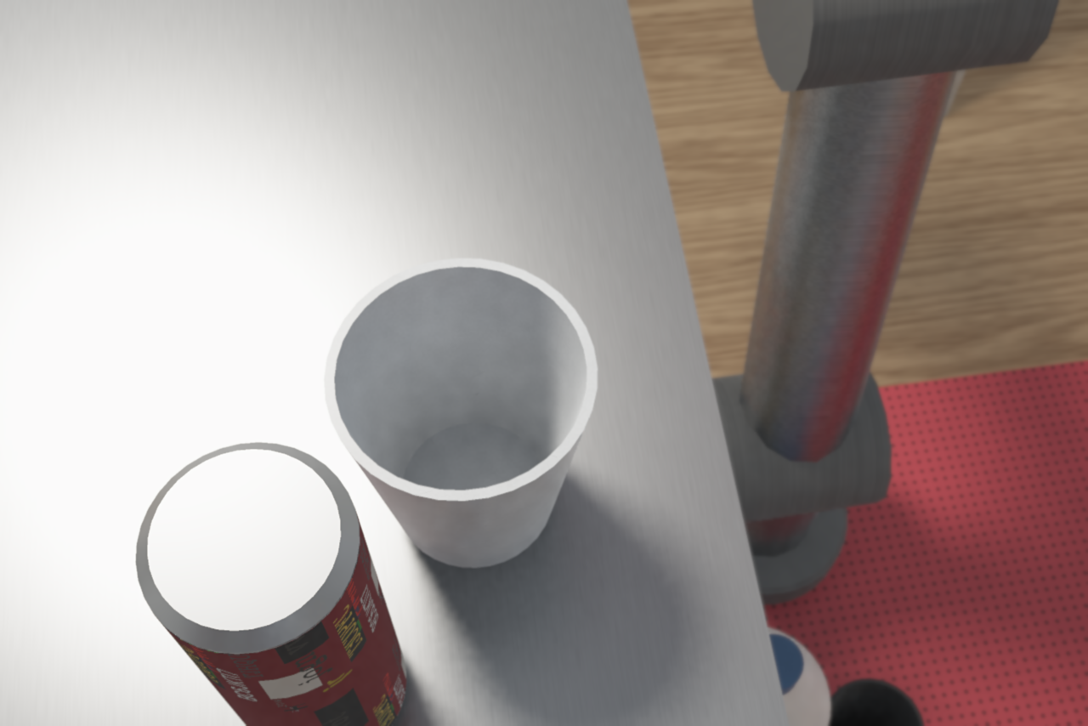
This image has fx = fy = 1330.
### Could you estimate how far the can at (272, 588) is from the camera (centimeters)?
30.6

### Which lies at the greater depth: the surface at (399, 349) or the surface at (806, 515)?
surface at (806, 515)

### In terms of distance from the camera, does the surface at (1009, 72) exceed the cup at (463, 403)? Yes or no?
Yes

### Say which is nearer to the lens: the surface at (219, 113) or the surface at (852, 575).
surface at (219, 113)

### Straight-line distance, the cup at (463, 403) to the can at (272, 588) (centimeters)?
16.2

